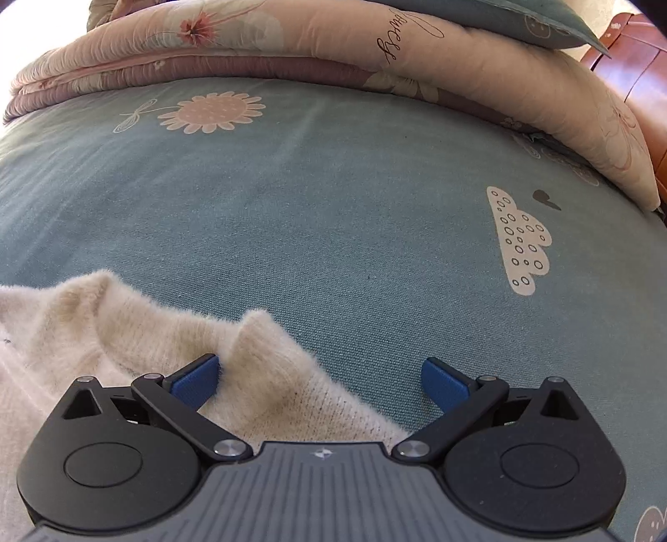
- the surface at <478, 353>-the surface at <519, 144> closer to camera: surface at <478, 353>
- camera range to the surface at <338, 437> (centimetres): 11.6
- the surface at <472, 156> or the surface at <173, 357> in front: surface at <173, 357>
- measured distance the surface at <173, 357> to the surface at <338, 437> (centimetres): 8.4
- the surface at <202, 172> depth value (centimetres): 25.3
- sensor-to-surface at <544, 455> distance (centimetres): 4.5
